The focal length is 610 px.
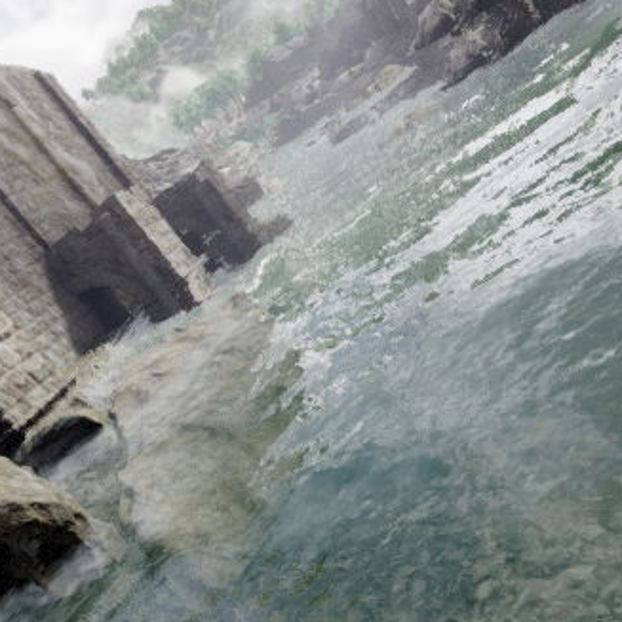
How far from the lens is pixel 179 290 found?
20.3 metres

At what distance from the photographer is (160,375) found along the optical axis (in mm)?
10399

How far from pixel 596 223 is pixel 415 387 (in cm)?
404

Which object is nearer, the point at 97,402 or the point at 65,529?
the point at 65,529

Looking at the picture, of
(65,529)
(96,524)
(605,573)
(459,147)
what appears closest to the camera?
(605,573)

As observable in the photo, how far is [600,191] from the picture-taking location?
1015cm

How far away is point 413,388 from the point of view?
7.17 metres

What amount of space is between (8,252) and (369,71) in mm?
50641

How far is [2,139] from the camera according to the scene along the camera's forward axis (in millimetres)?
22876

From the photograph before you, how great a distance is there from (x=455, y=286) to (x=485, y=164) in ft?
25.9

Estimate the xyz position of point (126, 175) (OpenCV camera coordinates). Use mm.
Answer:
(-8209, -5744, 29887)

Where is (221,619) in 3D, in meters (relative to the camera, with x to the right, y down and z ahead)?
(-0.77, 2.62, 4.85)

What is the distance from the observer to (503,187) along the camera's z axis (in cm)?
1349

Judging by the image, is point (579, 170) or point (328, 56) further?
point (328, 56)

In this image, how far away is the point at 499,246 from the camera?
408 inches

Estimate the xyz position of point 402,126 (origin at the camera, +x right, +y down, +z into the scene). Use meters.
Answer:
(4.36, -8.23, 30.18)

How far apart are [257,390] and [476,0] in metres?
33.9

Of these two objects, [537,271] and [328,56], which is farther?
[328,56]

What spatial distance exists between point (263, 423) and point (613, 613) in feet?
16.2

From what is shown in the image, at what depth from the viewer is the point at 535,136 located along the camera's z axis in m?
15.7

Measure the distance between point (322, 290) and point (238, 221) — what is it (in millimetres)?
18277

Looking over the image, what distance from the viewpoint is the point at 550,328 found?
22.5 feet

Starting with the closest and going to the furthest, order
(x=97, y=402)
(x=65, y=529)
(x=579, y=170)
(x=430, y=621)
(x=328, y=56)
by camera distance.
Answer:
(x=430, y=621)
(x=65, y=529)
(x=579, y=170)
(x=97, y=402)
(x=328, y=56)
